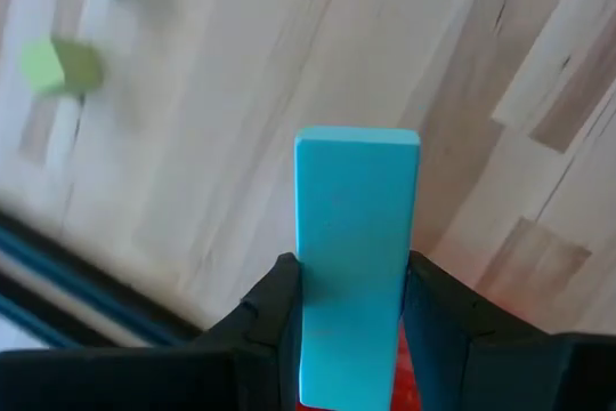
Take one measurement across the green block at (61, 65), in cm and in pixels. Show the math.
Physical size ≈ 3.3 cm
Edge pixels: (61, 39), (61, 94)
Size in the image = 94 - 39 = 55 px
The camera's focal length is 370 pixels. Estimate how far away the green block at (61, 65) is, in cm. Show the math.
Depth = focal length · physical size / size in the image = 370 · 3.3 / 55 = 22.2 cm
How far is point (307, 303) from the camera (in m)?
0.103
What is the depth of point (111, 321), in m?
0.276
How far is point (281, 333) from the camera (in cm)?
6.8
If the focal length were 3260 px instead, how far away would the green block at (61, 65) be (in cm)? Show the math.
Depth = focal length · physical size / size in the image = 3260 · 3.3 / 55 = 195.6 cm
